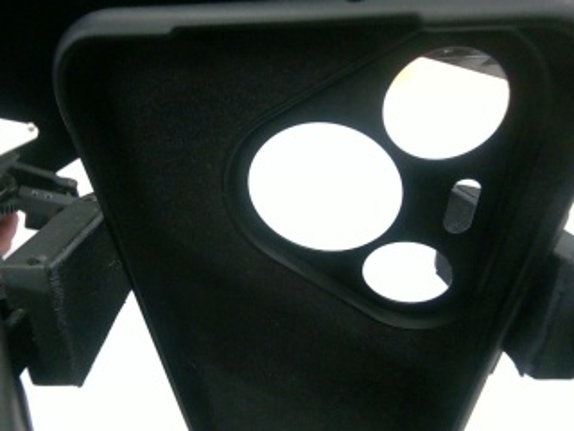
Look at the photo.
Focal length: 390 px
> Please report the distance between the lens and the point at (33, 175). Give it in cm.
29.8 cm.
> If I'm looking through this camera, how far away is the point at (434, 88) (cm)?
Estimated at 46.3 cm.
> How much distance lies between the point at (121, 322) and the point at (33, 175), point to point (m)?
0.144 m or so.
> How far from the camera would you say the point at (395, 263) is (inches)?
About 12.5 in.
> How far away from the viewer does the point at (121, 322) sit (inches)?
13.1 in from the camera.
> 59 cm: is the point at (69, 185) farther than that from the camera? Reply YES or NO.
NO
